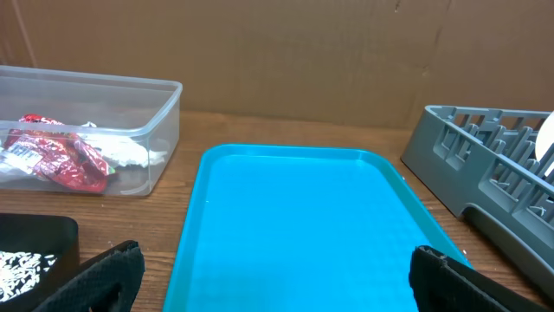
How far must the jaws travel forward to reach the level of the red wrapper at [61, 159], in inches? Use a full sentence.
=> The forward distance from the fingertips along the gripper's axis to the red wrapper at [61, 159] is 8.0 in.
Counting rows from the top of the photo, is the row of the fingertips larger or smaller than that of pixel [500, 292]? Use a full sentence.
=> The row number is smaller for the fingertips.
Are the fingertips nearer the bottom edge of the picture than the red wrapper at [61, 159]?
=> Yes.
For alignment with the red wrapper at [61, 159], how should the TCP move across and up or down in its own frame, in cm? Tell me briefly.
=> You'd move 24.1 cm to the left and 6.6 cm down.
